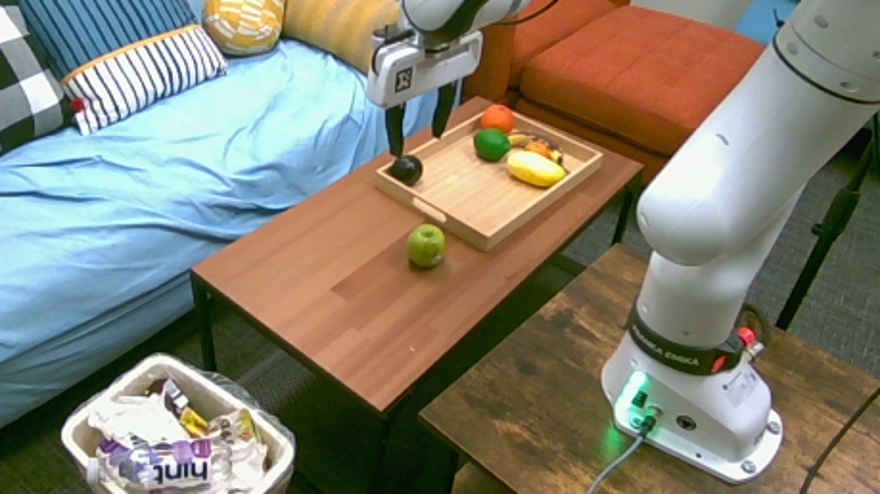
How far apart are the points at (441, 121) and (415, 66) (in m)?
0.141
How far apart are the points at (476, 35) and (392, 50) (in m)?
0.148
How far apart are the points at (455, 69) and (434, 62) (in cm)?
5.0
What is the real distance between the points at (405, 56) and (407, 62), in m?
0.011
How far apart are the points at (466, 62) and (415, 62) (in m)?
0.112
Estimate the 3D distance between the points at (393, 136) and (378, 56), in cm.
14.6
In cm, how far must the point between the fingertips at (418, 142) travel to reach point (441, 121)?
4.7
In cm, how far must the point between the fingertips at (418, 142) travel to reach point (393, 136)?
5.9
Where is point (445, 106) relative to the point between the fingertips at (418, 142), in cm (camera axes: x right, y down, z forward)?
3.8, -5.3, -1.2
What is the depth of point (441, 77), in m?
1.080
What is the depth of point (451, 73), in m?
1.092
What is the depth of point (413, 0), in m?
0.872
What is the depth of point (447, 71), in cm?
108.4
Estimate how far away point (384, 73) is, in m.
0.999
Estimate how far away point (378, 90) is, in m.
1.014
